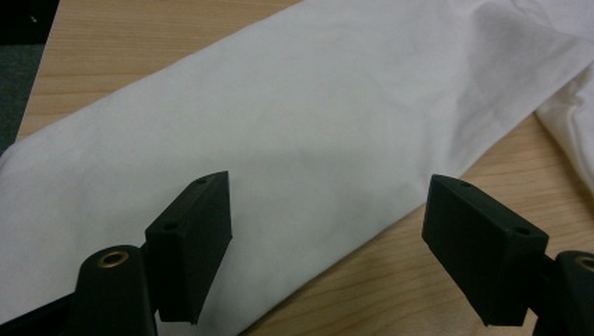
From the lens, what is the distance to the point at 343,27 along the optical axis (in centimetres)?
17.7

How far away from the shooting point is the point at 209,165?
0.12 meters

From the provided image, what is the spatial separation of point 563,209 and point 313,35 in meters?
0.15

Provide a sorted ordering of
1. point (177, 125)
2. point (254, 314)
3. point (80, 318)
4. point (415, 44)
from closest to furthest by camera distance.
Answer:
point (80, 318) → point (254, 314) → point (177, 125) → point (415, 44)

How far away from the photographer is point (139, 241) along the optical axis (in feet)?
0.34

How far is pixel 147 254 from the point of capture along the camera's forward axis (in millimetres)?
63

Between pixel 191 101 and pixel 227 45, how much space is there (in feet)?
0.13

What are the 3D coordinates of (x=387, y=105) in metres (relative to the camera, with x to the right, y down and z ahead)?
(0.044, -0.031, 0.149)

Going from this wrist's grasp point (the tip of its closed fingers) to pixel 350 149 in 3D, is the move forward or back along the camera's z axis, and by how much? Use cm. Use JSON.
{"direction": "forward", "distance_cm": 2.1}

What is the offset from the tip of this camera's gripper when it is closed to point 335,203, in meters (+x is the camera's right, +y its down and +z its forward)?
(0.006, 0.007, 0.007)

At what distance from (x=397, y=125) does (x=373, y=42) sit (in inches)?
2.32

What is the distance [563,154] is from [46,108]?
0.24 m

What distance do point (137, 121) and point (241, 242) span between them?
6.9 centimetres

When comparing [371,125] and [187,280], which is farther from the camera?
[371,125]

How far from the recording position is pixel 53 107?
12.6 cm

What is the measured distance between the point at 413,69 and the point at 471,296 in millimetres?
128

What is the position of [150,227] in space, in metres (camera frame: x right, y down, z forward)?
(-0.031, 0.012, 0.063)

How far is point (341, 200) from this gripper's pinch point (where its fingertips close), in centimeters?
1.3

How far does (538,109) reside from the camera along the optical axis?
16.0 centimetres

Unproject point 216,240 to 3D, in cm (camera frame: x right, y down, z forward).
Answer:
(-2.1, 1.9, 8.0)

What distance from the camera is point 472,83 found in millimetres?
166

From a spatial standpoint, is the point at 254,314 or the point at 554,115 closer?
the point at 254,314

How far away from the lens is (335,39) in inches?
6.68

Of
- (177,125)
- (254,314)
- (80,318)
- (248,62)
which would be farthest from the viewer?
(248,62)

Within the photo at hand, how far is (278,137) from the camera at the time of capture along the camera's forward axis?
133mm

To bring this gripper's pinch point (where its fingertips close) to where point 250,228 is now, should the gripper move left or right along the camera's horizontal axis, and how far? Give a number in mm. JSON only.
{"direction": "left", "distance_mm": 27}

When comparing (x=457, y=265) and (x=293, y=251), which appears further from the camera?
(x=293, y=251)
